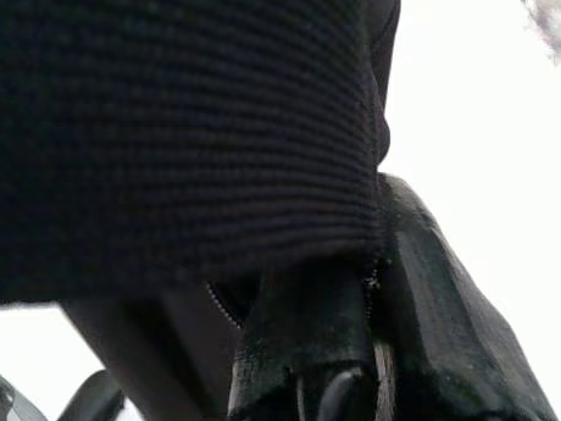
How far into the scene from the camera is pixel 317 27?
0.061 metres

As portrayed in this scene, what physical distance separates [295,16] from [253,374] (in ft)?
0.141

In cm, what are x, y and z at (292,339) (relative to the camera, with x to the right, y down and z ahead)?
(0.1, 1.5, 5.8)

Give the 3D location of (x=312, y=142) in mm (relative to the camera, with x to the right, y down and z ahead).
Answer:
(4, -8, 61)

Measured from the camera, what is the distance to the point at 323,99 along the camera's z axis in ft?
0.205

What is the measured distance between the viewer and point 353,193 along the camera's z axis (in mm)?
66

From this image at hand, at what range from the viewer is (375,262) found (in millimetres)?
67

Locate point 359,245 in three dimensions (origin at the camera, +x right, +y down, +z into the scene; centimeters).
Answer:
(1.0, 0.5, 6.6)

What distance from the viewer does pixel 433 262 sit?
64 millimetres

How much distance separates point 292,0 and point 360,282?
1.41 inches

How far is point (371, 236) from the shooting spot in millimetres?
67

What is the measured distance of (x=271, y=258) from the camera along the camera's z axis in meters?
0.058

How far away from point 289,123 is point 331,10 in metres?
0.016

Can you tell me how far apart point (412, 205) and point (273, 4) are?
0.115ft

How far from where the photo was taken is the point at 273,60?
0.058 m

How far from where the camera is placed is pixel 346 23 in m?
0.065
